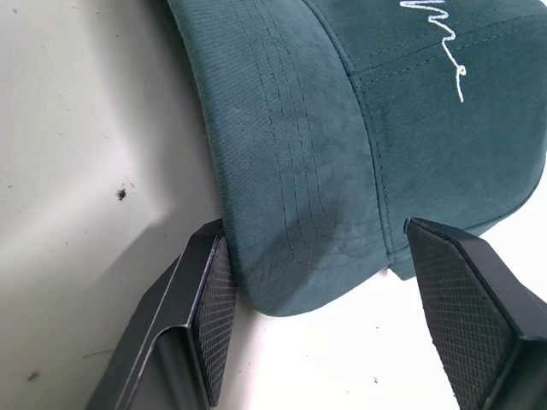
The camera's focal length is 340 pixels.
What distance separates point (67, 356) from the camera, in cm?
7.0 centimeters

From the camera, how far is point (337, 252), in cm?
11.1 centimeters

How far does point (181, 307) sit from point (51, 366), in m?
0.032 meters

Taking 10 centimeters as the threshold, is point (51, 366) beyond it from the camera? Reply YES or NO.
NO

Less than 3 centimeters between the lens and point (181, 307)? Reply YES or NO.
NO

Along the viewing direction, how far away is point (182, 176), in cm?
10.3 centimeters

